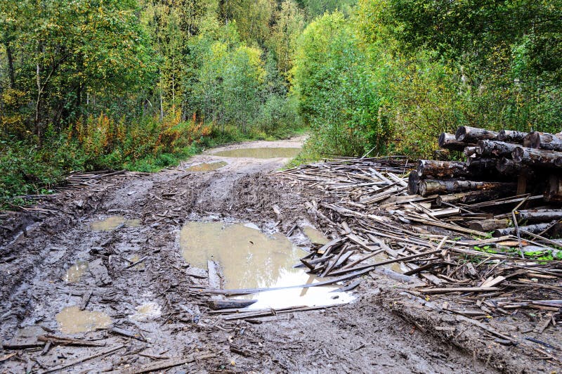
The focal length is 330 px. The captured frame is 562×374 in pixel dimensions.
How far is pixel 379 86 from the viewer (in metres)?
13.0

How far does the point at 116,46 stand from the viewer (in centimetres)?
1284

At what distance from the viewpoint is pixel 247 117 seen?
1342 inches

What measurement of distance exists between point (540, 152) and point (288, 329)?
598cm

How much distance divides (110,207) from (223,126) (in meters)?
20.8

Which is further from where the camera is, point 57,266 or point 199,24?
point 199,24

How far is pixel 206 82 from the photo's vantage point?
2845 centimetres

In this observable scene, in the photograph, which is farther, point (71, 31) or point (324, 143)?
point (324, 143)

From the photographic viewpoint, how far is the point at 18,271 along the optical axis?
5203 millimetres

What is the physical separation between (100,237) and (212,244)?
94.1 inches

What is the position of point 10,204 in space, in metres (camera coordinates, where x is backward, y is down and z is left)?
(-7.49, 0.41, 6.12)

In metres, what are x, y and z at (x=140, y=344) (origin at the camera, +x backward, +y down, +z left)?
(-3.74, 1.78, 1.58)

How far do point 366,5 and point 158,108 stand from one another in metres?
17.0

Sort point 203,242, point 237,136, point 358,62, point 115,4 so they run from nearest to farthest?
1. point 203,242
2. point 115,4
3. point 358,62
4. point 237,136

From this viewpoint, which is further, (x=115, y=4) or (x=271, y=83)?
(x=271, y=83)

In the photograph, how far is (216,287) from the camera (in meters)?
5.39

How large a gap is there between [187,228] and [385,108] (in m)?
8.84

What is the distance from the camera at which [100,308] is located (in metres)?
4.55

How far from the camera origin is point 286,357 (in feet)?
11.7

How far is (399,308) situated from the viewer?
14.1 feet

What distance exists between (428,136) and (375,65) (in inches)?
243

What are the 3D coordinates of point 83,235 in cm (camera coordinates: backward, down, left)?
(-730, 106, 436)

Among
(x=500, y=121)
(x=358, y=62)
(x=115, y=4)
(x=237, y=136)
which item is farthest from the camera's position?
(x=237, y=136)
